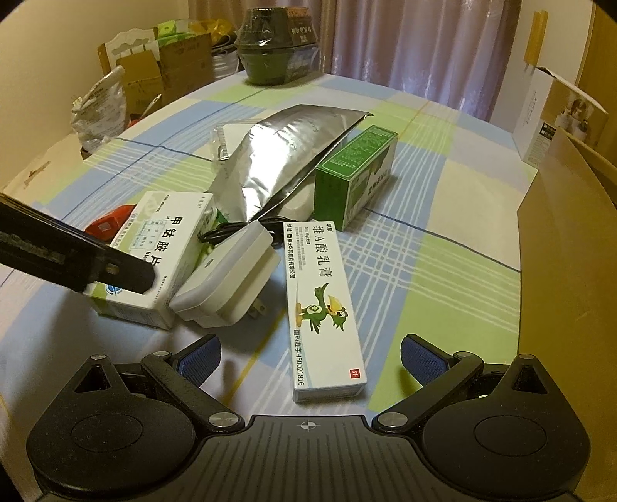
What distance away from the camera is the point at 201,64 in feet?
3.36

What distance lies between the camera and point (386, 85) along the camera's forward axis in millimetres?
1238

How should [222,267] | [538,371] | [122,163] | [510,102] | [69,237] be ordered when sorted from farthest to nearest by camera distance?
[510,102], [122,163], [222,267], [69,237], [538,371]

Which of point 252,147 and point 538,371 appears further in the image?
point 252,147

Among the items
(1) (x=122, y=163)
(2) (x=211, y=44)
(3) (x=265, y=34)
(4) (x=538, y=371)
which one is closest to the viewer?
(4) (x=538, y=371)

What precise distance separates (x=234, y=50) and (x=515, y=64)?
1.33m

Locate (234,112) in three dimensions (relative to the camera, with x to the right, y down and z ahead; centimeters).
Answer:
(-11.9, -25.3, 41.3)

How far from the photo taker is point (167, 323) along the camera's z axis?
0.18 meters

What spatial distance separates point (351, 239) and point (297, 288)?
3.40 inches

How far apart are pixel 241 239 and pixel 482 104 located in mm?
1471

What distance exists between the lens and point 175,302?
0.497 ft

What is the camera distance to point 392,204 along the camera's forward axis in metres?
0.28

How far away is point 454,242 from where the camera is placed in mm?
247

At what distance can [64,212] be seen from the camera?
0.26m

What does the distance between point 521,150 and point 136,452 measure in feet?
2.01

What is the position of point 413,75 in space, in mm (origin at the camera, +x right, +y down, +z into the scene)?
(525, -948, 1124)

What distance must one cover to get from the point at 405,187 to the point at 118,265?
0.916 feet

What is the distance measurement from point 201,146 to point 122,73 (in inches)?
35.33

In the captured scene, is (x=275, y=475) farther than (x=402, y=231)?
No

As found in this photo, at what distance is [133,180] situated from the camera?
292mm

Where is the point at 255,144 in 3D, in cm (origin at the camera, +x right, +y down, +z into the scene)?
(-4.9, -11.6, 25.1)

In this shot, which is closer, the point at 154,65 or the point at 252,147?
the point at 252,147

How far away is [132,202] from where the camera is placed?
0.27 metres
